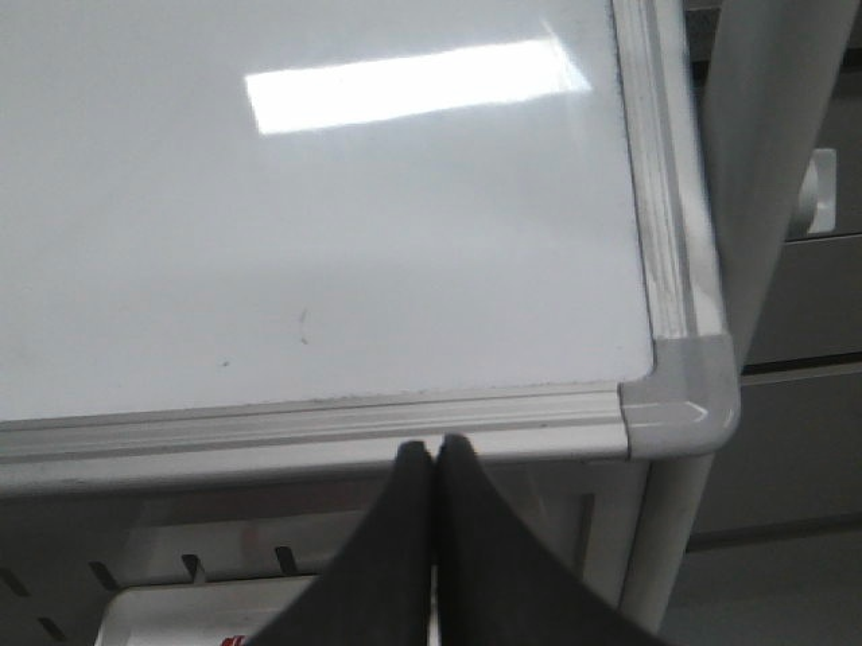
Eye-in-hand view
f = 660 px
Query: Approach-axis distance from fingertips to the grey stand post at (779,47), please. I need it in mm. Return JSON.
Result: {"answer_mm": 63}
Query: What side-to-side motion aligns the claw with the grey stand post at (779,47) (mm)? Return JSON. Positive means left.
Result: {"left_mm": -78}
